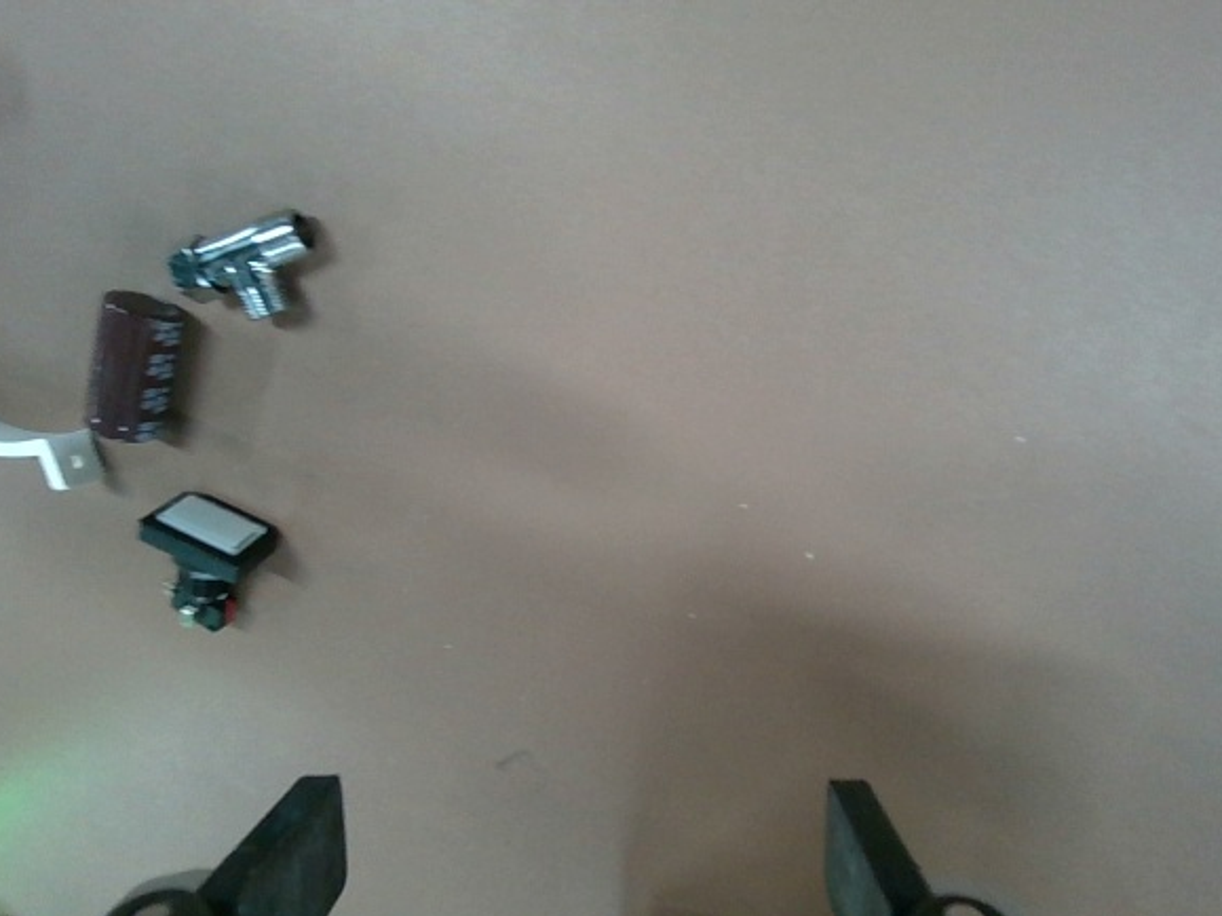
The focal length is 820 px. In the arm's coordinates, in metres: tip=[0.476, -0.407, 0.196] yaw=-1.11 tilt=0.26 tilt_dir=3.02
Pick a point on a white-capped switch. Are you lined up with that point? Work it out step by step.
White-capped switch: at (207, 539)
Spot straight below the gripper: (679, 517)
Gap right in the image ≈ -0.210 m
Gap up in the image ≈ -0.007 m
Image right, in the arm's axes = (cos(yaw), sin(yaw)) = (cos(-1.11), sin(-1.11)) = (0.445, -0.896)
Image up, in the arm's axes = (-sin(yaw), cos(yaw)) = (0.896, 0.445)
Move = gap right × image right + gap up × image up = -0.210 × (0.445, -0.896) + (-0.007) × (0.896, 0.445) = (-0.100, 0.185) m
New position = tip + move = (0.476, -0.407) + (-0.100, 0.185) = (0.376, -0.222) m
Distance to move = √((-0.100)² + 0.185²) = 0.210 m
Lined up (within 0.02 m)? 0.210 ≥ 0.02, so no
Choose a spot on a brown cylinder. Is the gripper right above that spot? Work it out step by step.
Brown cylinder: at (140, 366)
Spot straight below the gripper: (679, 517)
Gap right in the image ≈ -0.231 m
Gap up in the image ≈ 0.069 m
Image right, in the arm's axes = (cos(yaw), sin(yaw)) = (cos(-1.11), sin(-1.11)) = (0.445, -0.896)
Image up, in the arm's axes = (-sin(yaw), cos(yaw)) = (0.896, 0.445)
Move = gap right × image right + gap up × image up = -0.231 × (0.445, -0.896) + 0.069 × (0.896, 0.445) = (-0.041, 0.238) m
New position = tip + move = (0.476, -0.407) + (-0.041, 0.238) = (0.435, -0.169) m
Distance to move = √((-0.041)² + 0.238²) = 0.242 m
Lined up (within 0.02 m)? 0.242 ≥ 0.02, so no
